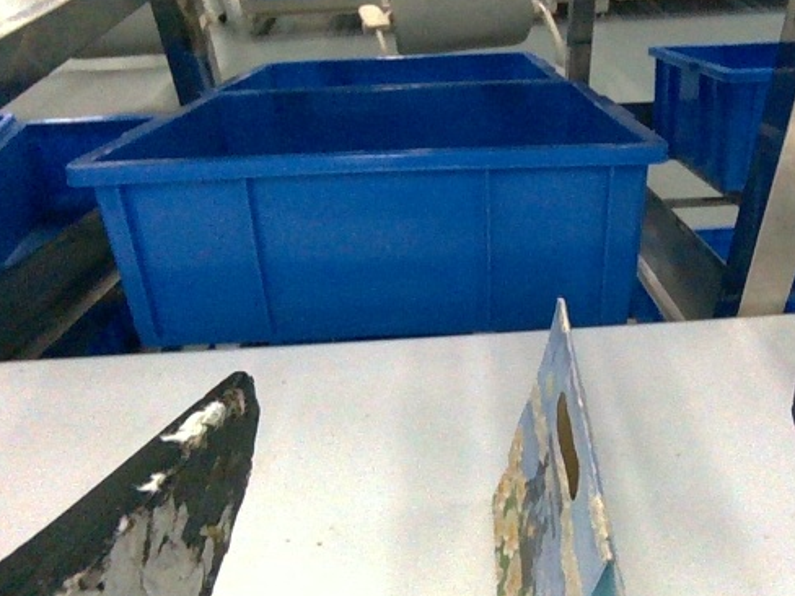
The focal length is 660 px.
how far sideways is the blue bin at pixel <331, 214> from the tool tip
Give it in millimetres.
120 millimetres to the left.
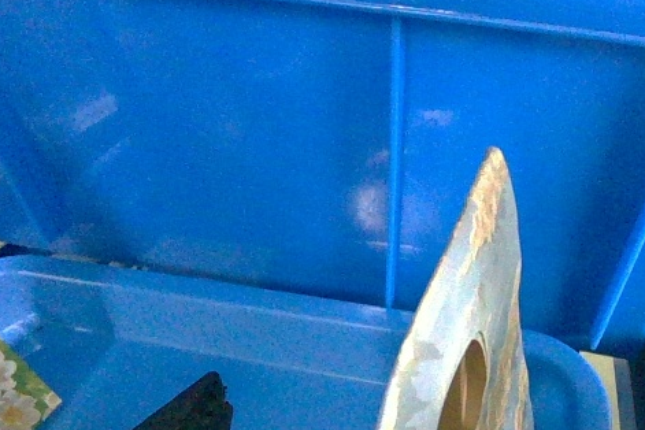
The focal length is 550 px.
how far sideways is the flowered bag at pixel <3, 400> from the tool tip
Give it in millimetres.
174 millimetres to the left.
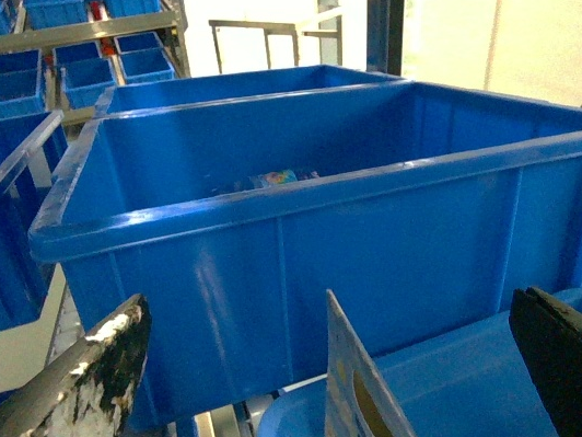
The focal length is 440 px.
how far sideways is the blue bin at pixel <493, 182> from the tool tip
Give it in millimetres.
139 millimetres to the right.
